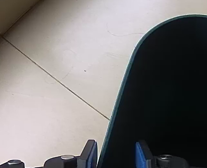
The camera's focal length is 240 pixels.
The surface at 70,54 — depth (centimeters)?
51.4 centimeters
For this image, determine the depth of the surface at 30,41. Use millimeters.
545 millimeters
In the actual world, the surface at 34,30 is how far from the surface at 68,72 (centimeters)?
15.4 centimeters
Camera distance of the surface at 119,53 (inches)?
19.7 inches
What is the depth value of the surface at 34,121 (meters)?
0.459 meters
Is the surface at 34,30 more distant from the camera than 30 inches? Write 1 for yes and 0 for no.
0
